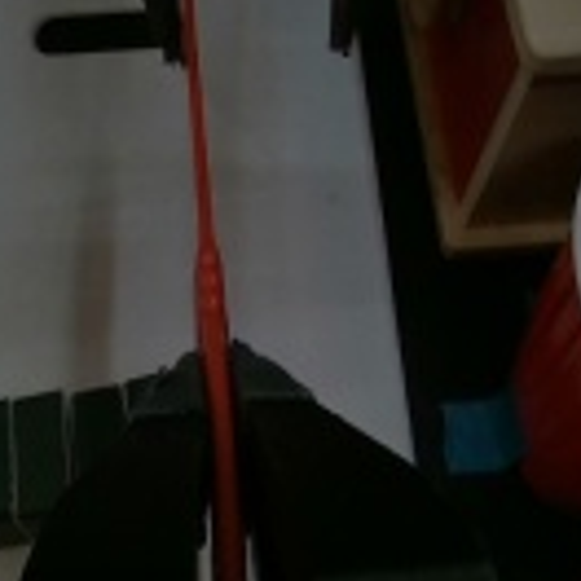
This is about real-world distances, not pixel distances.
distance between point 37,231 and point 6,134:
5.1 centimetres
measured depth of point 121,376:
30.9 centimetres
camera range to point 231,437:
11.6 centimetres
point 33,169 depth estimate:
34.5 centimetres
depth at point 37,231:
33.3 centimetres
